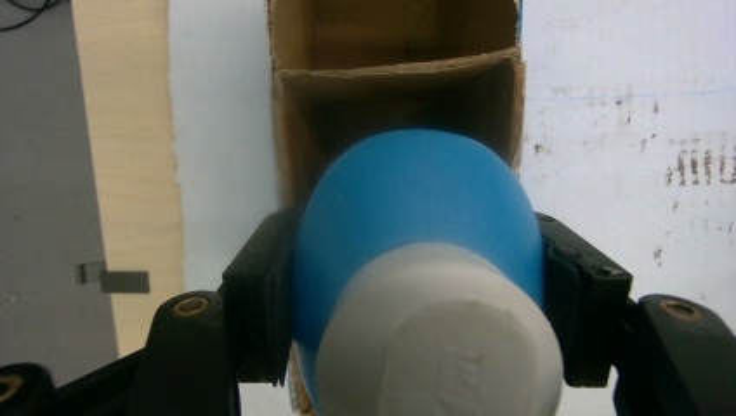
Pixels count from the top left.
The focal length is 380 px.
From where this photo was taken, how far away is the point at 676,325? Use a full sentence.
From the lens, the point at 676,325 is about 6.3 centimetres away.
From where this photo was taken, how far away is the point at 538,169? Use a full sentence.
From the lens, the point at 538,169 is about 31.8 centimetres away.
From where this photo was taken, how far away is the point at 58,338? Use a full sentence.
From the lens, the point at 58,338 is about 105.0 centimetres away.
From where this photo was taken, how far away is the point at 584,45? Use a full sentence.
From the lens, the point at 584,45 is about 30.6 centimetres away.
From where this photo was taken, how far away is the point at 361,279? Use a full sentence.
From the lens, the point at 361,279 is about 6.1 centimetres away.
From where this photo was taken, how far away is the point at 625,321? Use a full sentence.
From the lens, the point at 625,321 is about 7.3 centimetres away.
